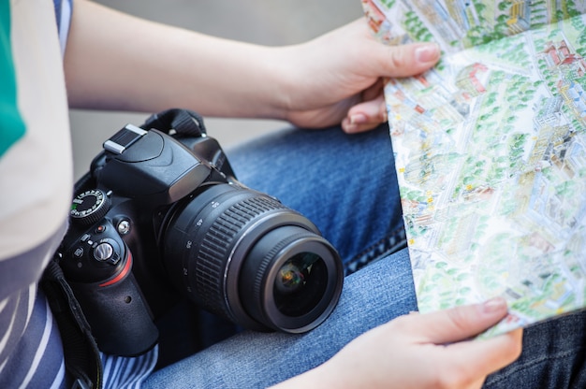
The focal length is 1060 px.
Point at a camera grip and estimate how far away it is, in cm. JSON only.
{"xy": [118, 315], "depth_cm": 57.9}
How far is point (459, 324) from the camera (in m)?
0.504
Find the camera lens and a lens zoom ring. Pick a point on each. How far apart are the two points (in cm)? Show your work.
Camera lens: pixel (252, 260), depth ≈ 54.4 cm
Lens zoom ring: pixel (222, 247), depth ≈ 55.7 cm
Difference across the image ≈ 1.7 cm
Depth difference = 55.7 − 54.4 = 1.3 cm
Total distance = √(difference across the image² + depth difference²) = √(1.7² + 1.3²) = 2.1 cm
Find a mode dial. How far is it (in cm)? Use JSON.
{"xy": [90, 207], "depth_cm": 57.7}
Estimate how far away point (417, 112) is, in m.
0.635
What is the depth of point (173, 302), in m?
0.633
